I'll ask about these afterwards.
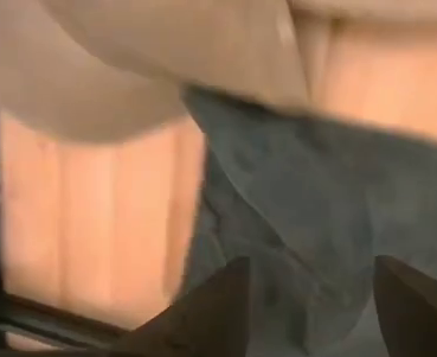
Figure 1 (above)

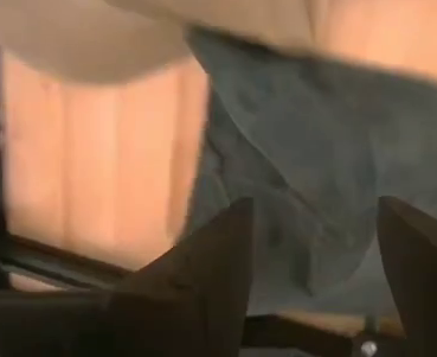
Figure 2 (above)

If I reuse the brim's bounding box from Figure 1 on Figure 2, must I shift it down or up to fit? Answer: up
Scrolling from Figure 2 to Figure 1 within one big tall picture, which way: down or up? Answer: up
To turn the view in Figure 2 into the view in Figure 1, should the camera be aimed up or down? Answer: up
